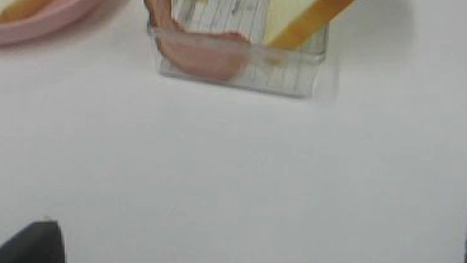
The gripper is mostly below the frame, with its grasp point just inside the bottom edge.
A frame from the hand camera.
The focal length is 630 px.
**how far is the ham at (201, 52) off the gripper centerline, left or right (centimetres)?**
Should be 3.4 cm left.

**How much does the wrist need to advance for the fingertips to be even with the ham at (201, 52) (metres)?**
Roughly 0.346 m ahead of the tips.

